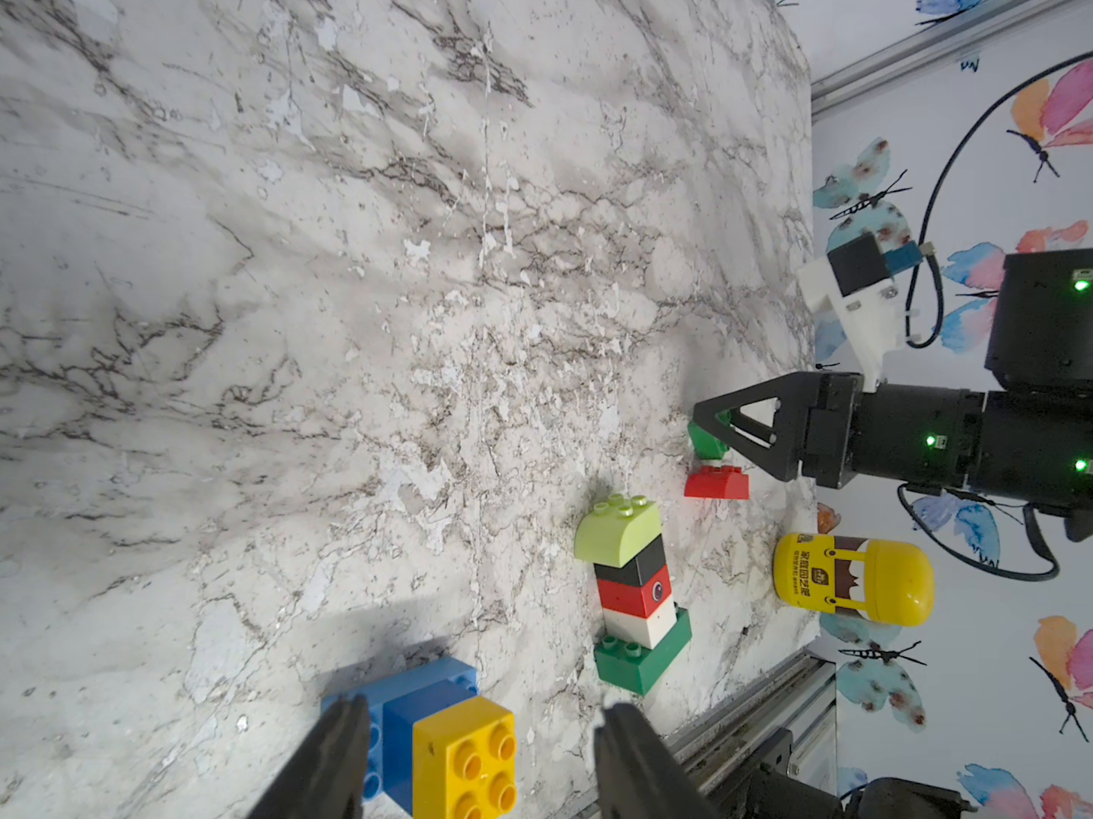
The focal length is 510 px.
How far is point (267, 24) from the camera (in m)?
0.189
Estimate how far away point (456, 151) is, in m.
0.251
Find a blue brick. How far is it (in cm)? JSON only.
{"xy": [449, 668], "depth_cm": 22.0}
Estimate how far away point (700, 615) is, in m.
0.412
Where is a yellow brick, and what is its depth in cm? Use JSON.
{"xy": [464, 740], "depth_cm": 16.5}
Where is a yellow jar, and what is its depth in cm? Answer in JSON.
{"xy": [819, 565], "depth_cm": 49.3}
